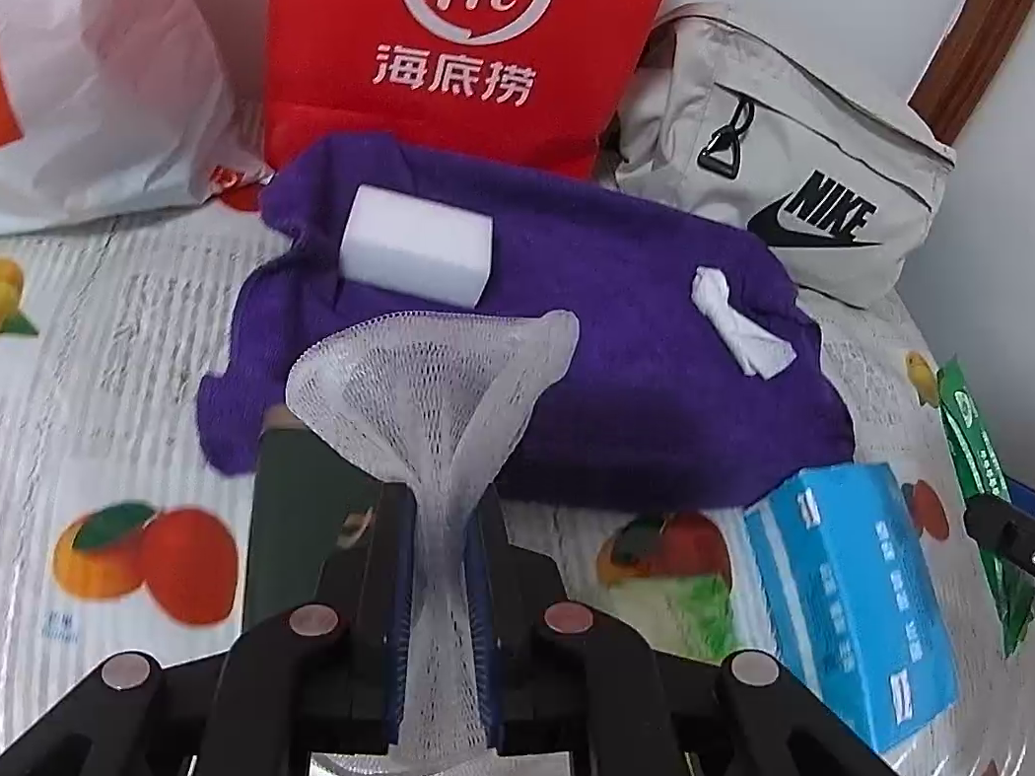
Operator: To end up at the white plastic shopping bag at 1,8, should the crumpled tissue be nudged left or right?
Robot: left
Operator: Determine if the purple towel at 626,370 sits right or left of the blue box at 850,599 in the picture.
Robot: left
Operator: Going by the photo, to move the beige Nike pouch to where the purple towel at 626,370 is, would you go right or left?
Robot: left
